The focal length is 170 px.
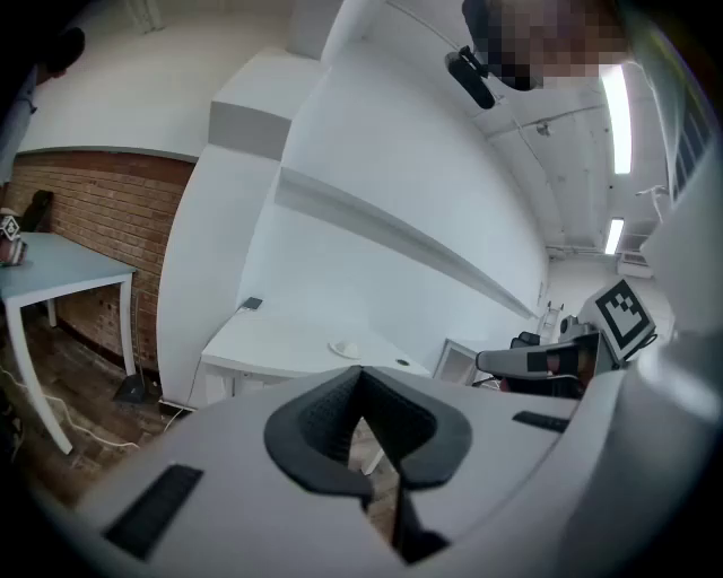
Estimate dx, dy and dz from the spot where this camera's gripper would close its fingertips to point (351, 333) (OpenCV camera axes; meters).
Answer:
(-0.055, 0.225, 0.794)

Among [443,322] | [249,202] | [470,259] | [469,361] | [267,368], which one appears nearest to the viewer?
[267,368]

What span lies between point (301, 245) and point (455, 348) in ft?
5.245

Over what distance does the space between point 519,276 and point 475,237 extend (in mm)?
1431

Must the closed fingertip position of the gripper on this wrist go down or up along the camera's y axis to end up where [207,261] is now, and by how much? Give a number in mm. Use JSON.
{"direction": "up", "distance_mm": 145}

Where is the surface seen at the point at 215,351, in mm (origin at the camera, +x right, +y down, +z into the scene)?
(-387, 185, 354)

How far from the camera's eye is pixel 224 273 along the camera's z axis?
619 mm

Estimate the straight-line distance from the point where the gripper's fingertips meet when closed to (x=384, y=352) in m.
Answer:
0.727

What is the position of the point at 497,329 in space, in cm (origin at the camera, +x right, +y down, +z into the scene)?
(203.7, 69.1, 208.2)

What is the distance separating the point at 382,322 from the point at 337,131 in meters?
1.252

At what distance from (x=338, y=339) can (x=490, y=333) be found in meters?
2.341

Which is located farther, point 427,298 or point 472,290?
point 472,290

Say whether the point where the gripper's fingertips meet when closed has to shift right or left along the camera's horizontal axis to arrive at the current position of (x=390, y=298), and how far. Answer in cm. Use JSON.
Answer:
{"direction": "right", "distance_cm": 20.8}

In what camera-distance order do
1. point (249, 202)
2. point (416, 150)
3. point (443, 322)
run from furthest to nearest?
point (443, 322)
point (416, 150)
point (249, 202)

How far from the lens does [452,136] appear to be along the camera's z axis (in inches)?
44.83

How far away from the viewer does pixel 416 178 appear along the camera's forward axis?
1.013m

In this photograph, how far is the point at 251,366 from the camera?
15.06 inches

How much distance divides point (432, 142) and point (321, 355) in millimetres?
1595

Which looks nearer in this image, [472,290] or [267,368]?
[267,368]

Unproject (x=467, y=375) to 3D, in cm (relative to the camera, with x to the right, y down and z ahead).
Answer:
(140.2, 122.2, 186.1)

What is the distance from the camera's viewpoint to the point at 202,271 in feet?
1.894

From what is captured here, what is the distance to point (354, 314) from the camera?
3.660 feet

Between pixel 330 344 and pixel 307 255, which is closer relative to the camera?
pixel 330 344

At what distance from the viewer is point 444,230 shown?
1.159 m

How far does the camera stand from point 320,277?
997 millimetres

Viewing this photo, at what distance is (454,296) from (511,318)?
6.187 ft

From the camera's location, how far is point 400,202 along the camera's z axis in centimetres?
97.7
